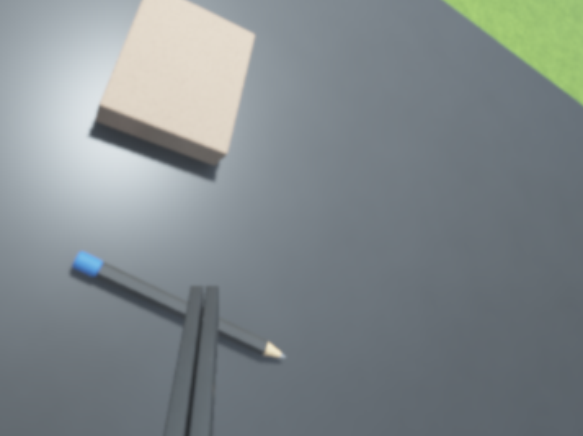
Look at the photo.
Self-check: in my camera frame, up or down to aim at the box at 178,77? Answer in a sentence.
Nudge it up.

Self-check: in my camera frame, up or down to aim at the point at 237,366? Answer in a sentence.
Nudge it down.

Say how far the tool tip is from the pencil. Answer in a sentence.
It's 9 centimeters.

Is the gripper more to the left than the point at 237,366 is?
Yes.

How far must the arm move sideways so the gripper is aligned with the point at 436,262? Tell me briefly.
Roughly 19 centimeters to the right.

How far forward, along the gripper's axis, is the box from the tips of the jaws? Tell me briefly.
Still 14 centimeters.

